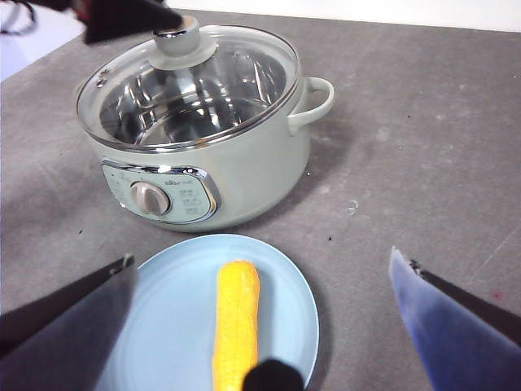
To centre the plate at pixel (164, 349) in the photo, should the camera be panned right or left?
Left
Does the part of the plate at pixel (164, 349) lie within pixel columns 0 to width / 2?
Yes
